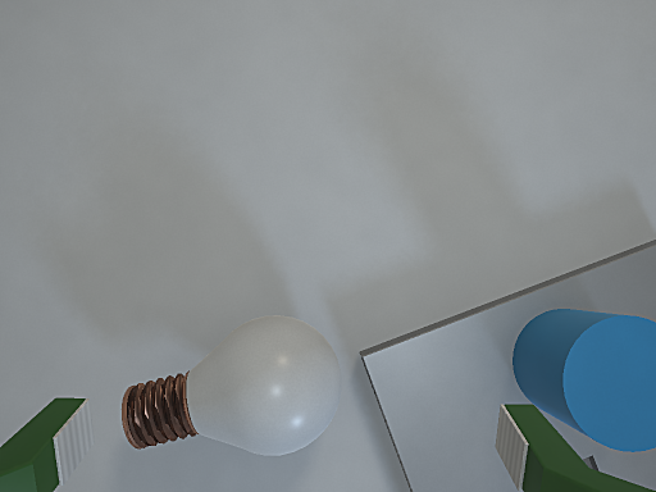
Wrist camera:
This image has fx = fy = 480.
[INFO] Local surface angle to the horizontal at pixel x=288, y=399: 16 deg
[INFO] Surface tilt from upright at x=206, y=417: 58 deg
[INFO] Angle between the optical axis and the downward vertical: 4 deg
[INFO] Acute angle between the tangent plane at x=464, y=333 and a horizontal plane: 0 deg
